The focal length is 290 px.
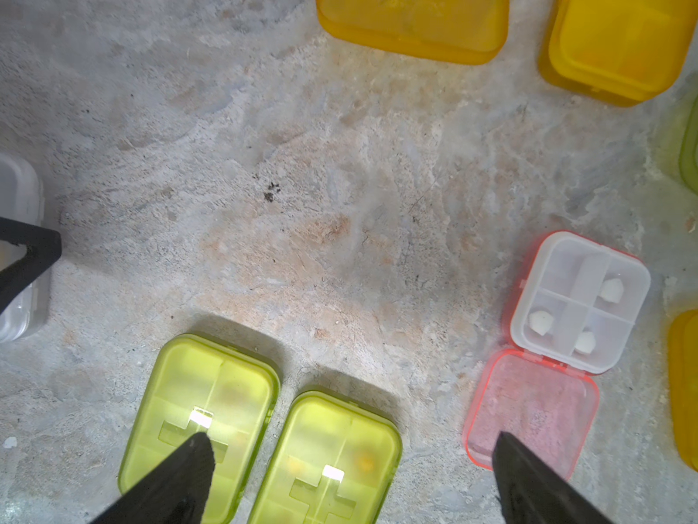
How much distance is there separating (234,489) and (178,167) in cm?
17.9

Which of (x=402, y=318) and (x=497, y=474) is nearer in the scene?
(x=497, y=474)

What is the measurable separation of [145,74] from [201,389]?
0.576 feet

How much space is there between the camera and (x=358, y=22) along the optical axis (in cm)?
15.5

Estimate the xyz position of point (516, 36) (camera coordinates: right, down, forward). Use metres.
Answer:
(0.103, -0.128, 0.188)

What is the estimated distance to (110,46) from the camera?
179mm

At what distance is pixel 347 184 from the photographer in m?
0.184

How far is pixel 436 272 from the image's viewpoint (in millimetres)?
186

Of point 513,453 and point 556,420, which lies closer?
point 513,453

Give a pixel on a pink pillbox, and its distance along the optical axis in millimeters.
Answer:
(576,299), 182 millimeters

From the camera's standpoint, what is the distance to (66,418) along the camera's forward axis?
179 mm

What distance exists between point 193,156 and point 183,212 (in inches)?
1.24

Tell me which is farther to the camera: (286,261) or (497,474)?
(286,261)

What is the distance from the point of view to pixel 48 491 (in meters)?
0.179

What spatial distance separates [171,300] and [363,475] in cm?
15.1

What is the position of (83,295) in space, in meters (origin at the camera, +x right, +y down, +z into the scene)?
(-0.163, 0.019, 0.178)

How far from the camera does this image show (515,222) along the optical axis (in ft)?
0.617

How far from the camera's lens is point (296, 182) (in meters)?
0.183
